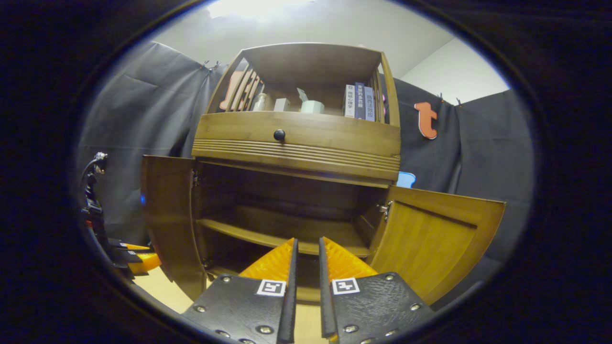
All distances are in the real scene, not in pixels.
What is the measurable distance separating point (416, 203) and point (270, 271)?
0.233 m

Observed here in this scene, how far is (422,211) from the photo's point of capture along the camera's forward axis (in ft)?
0.593

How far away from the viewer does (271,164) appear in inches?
12.93

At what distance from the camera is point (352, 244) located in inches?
16.44

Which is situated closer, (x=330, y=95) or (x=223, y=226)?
(x=223, y=226)

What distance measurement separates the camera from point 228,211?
0.564m

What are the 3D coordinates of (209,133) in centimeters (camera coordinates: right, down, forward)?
(-27.4, -13.5, 35.5)

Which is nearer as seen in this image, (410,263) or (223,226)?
(410,263)

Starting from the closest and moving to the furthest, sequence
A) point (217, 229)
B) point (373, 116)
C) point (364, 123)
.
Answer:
point (364, 123), point (217, 229), point (373, 116)

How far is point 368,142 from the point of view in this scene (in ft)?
1.009

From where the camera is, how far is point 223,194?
0.563 metres

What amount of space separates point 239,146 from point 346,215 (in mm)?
554

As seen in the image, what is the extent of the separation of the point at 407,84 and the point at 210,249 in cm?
154.0

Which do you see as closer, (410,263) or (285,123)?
(410,263)

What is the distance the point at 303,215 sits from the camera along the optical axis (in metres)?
0.697

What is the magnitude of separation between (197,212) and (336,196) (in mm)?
568

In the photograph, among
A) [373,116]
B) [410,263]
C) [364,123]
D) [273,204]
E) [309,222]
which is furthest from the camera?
[273,204]

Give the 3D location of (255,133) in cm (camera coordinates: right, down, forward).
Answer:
(-12.2, -11.3, 33.8)

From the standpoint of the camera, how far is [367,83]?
0.599m

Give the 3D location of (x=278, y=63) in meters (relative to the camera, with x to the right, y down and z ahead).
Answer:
(-0.135, -0.617, 0.554)

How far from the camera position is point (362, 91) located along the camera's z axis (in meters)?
0.537

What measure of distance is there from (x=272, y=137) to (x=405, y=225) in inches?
13.36

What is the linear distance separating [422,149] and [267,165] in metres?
0.803
